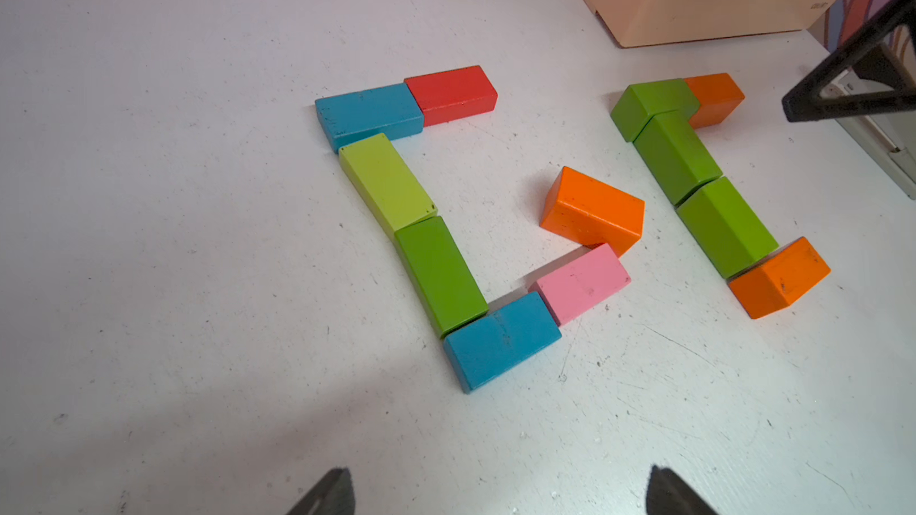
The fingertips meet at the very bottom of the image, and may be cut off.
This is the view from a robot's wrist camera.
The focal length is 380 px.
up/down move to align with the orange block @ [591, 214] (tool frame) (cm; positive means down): -1.4
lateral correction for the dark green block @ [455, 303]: left
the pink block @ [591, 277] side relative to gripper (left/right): right
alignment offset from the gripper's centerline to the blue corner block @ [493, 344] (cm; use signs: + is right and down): [-0.2, 3.2]
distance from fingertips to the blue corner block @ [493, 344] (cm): 10.5
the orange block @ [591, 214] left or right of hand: right
